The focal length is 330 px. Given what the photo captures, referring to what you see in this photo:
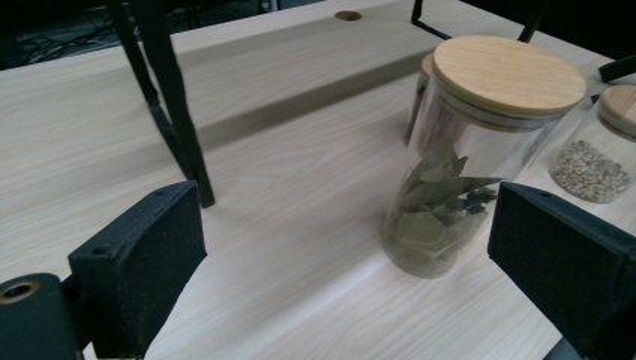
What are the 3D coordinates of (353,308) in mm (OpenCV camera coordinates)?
(25, 91, 232)

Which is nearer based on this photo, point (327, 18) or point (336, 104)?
point (336, 104)

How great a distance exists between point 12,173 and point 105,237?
1.134ft

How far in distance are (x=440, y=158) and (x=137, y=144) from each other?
0.305 metres

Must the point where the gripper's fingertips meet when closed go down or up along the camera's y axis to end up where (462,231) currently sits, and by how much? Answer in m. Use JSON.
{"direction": "down", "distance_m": 0.025}

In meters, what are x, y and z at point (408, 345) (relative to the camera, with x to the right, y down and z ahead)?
(0.060, 0.110, 0.216)

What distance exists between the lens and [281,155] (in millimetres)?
335

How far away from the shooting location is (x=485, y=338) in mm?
220

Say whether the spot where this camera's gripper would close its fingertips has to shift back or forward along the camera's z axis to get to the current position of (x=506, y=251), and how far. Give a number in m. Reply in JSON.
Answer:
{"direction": "back", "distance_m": 0.023}

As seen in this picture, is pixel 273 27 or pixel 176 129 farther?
pixel 273 27

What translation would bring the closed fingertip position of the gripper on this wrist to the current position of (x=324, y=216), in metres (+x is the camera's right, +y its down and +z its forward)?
(-0.004, 0.024, 0.172)

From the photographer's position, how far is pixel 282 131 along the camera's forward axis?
0.361m

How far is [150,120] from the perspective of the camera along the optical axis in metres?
0.367

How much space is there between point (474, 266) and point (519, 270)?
0.191 m

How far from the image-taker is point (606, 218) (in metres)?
0.293

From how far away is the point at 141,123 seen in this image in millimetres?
362

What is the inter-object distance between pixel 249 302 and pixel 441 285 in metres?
0.143

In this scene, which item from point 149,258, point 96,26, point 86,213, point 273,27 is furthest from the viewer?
point 96,26

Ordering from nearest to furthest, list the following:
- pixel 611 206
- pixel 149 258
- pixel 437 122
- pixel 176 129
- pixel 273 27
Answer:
1. pixel 149 258
2. pixel 437 122
3. pixel 176 129
4. pixel 611 206
5. pixel 273 27

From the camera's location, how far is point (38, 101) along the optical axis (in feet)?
1.267

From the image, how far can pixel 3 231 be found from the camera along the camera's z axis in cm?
26.3

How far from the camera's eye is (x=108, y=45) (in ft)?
5.758

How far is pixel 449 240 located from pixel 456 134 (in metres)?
0.081

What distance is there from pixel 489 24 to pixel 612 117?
0.406 m

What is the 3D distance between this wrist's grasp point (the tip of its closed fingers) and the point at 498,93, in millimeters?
84

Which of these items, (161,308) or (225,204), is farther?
(225,204)

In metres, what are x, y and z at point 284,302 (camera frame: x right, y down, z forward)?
(-0.024, 0.088, 0.234)
